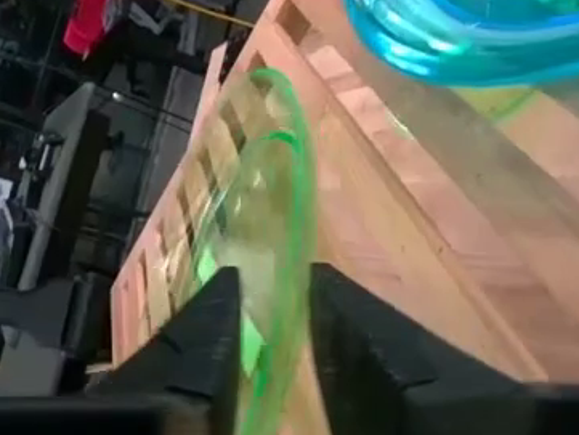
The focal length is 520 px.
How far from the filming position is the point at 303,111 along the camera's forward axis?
0.661 feet

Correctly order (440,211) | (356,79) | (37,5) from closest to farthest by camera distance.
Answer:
(440,211)
(356,79)
(37,5)

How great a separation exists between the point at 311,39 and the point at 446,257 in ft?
0.384

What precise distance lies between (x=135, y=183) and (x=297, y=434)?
372.7 cm

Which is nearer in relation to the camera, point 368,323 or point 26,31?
point 368,323

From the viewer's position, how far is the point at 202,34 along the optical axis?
3.486 metres

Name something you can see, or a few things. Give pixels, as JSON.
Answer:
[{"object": "lime-green plate", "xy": [275, 230]}]

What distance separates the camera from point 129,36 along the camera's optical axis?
298.4 centimetres

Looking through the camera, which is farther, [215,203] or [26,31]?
[26,31]

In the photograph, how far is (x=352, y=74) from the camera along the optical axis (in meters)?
0.184

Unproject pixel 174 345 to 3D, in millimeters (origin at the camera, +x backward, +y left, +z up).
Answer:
(-70, 16, -17)

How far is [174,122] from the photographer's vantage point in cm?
351.0

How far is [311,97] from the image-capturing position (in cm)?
20.0

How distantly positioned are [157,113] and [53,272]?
3047 millimetres

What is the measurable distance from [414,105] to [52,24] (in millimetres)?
3629

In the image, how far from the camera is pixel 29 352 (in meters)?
1.038

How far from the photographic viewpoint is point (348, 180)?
0.169 metres

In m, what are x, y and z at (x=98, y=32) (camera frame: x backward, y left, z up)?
(-2.568, 0.986, 0.954)
